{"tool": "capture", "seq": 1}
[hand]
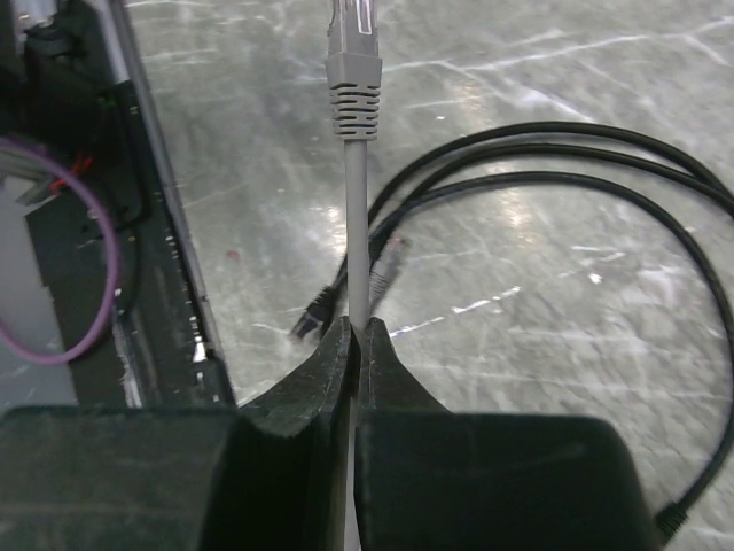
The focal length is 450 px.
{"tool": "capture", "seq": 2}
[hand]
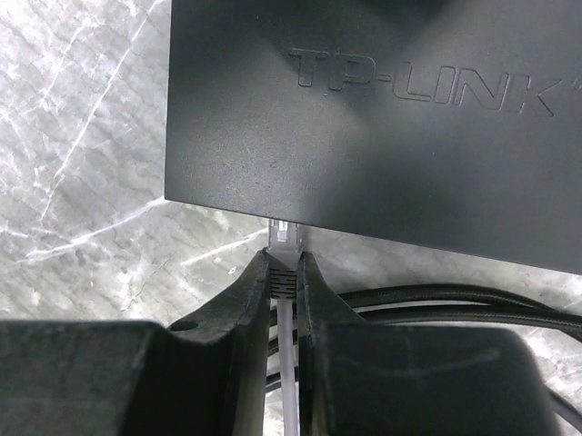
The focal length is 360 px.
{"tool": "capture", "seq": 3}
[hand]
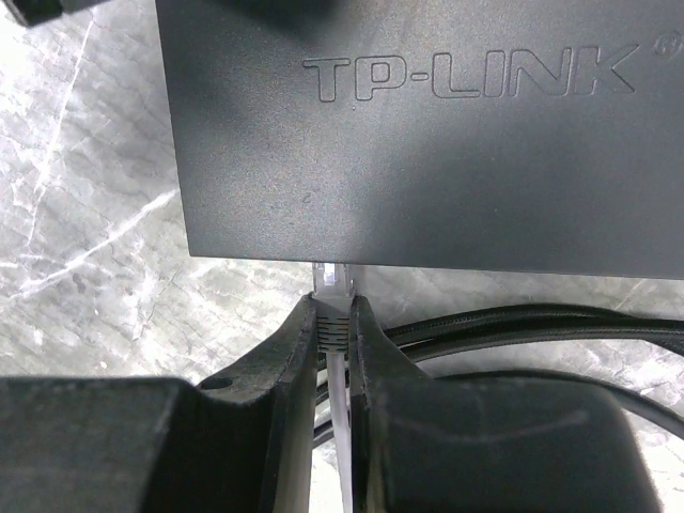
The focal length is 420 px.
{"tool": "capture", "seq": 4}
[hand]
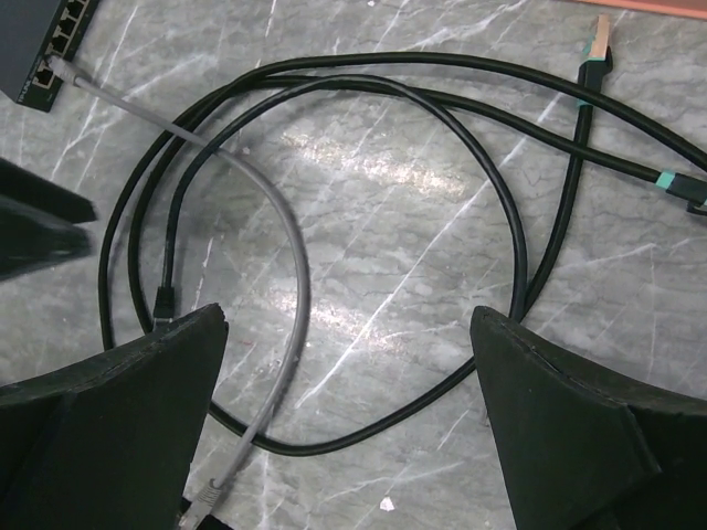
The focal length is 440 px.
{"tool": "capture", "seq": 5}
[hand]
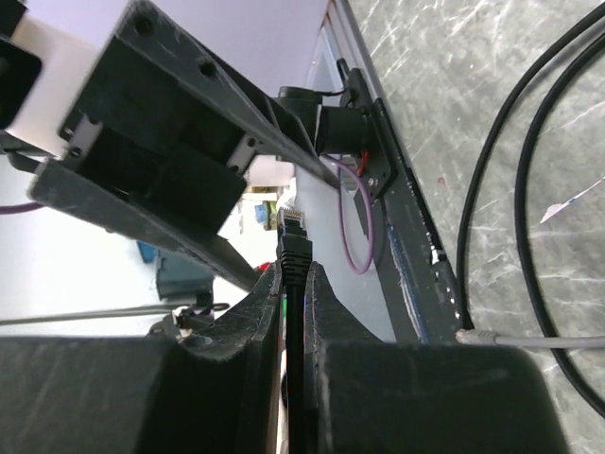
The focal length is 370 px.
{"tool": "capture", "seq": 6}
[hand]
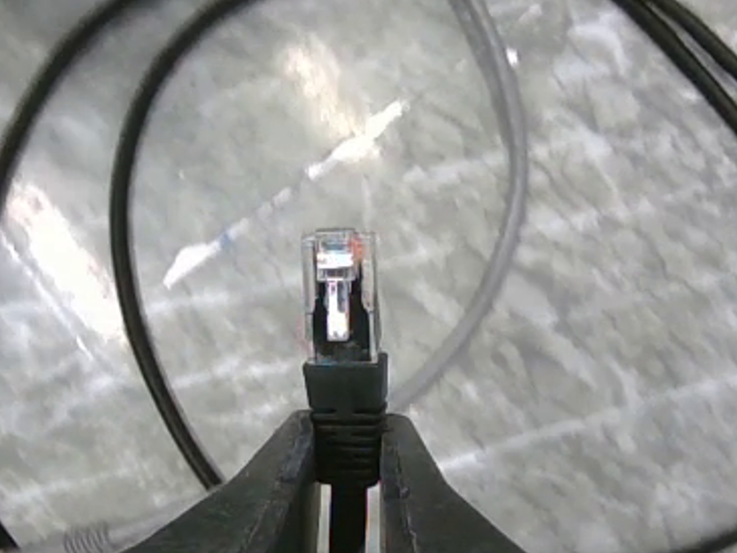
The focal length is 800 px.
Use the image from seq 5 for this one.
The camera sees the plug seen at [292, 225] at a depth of 0.16 metres.
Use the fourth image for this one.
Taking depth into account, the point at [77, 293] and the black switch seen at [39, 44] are 0.19 metres apart.
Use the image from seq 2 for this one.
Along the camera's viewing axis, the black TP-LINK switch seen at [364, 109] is 0.11 metres out.
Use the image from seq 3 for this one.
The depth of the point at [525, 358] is 0.15 metres.
